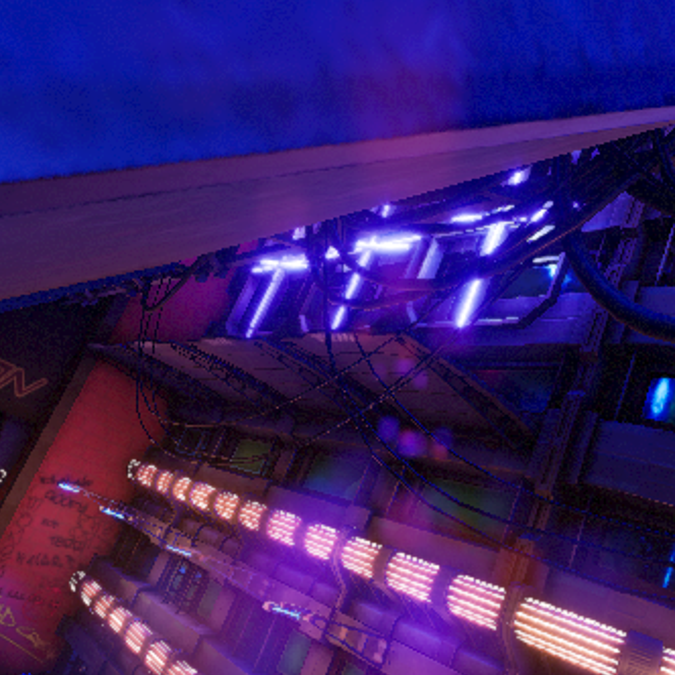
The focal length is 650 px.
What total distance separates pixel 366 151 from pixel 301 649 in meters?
17.4

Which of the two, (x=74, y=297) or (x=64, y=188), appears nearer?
(x=64, y=188)

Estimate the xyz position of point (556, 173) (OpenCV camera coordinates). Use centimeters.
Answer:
(230, -167, 675)

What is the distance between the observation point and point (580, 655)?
965cm

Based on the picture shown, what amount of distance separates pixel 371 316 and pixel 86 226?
61.5 feet

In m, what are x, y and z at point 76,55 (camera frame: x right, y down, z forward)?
(-0.16, -0.17, 0.45)

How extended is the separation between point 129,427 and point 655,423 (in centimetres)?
2141

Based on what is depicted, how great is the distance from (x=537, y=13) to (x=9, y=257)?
150 centimetres

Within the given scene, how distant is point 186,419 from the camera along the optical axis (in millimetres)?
27432

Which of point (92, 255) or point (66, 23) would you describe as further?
point (92, 255)

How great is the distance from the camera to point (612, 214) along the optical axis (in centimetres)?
1440

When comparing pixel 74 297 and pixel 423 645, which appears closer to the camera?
pixel 423 645

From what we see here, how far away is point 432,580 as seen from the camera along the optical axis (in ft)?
40.6

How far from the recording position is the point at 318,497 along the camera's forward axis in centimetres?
1803

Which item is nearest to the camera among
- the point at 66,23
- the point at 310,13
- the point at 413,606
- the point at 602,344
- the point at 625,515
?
the point at 66,23

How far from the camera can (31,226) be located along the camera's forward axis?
1253 mm

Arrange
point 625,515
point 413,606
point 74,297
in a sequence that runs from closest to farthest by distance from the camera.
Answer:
point 625,515 < point 413,606 < point 74,297

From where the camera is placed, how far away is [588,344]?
12855 mm

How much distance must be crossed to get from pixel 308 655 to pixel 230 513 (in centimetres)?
542

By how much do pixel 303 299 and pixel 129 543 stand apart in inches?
488

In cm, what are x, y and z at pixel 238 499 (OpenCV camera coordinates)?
(-284, 488, 1932)

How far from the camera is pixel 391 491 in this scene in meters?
16.1

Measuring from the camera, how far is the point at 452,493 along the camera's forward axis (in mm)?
14887
